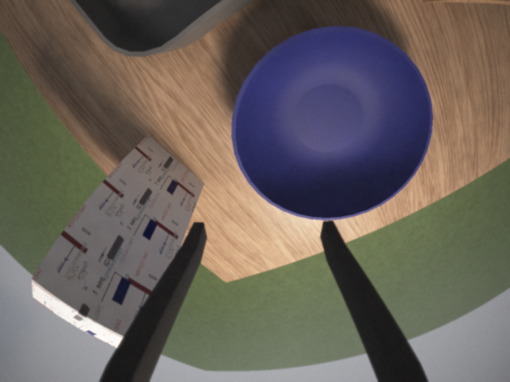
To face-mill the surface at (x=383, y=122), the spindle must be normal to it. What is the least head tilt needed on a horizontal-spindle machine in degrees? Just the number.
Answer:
56
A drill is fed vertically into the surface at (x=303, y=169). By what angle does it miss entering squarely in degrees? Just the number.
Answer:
37
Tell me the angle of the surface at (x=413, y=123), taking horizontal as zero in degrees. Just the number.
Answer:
61
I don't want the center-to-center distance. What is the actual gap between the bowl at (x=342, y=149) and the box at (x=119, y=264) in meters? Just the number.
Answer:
0.062
